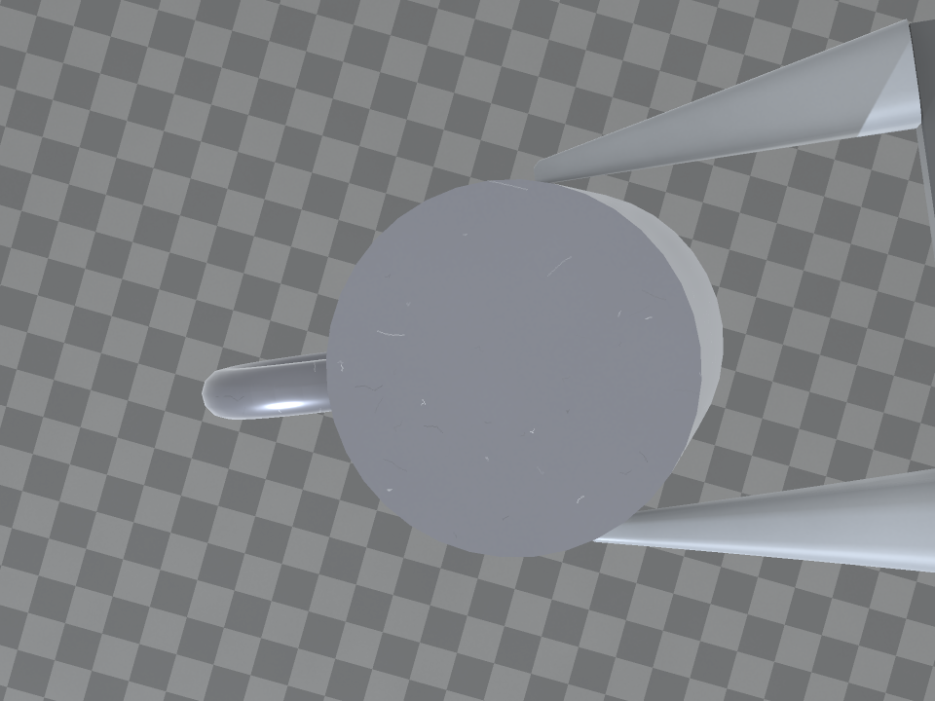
Question: Find the depth of the spot at (493, 483). Tell me briefly.
Answer: About 0.39 m.

Question: Next: the spot at (782, 674) or the spot at (726, 97), which is closer to the camera? Tell me briefly.
Answer: The spot at (726, 97), by the look of it.

Question: need distance the mug at (508, 365) to the spot at (916, 83)
Tell me briefly.
Answer: Looks like 0.09 m.

